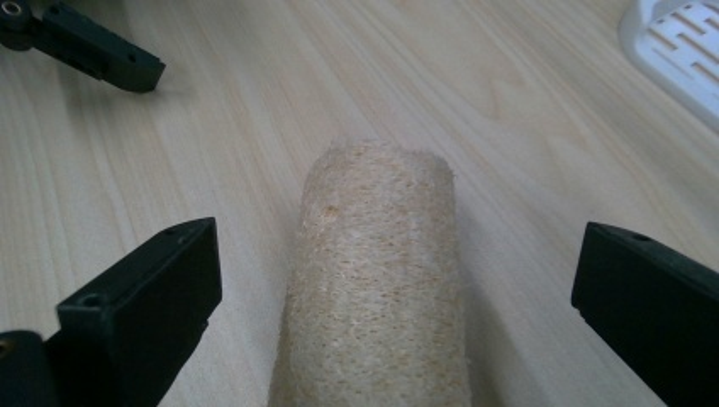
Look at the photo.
Depth reading at the loofah roll at [379, 280], in cm? Leave out the unit. -> 8.4
Could you check which is nearer to the camera, point [70, 78] or point [341, 253]? -> point [341, 253]
Which of point [195, 148] and point [602, 382] is at the front, depth-wise? -> point [602, 382]
Tell which is farther away: point [126, 73] or point [640, 312]. -> point [126, 73]
